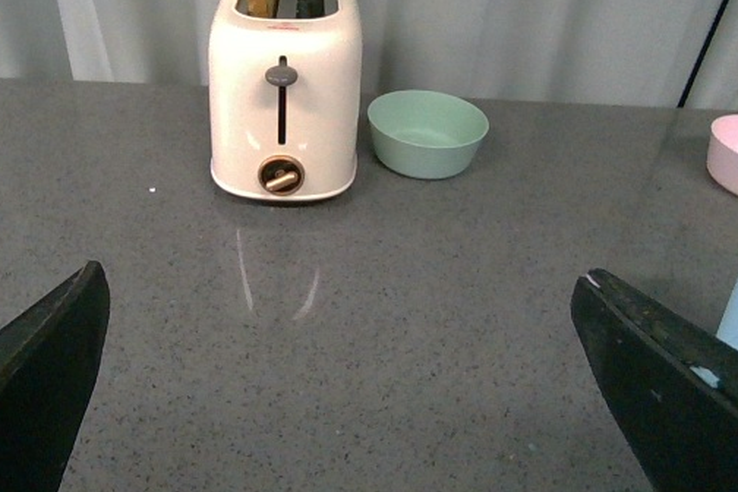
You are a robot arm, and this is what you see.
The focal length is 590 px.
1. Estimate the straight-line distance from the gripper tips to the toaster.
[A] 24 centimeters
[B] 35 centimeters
[B]
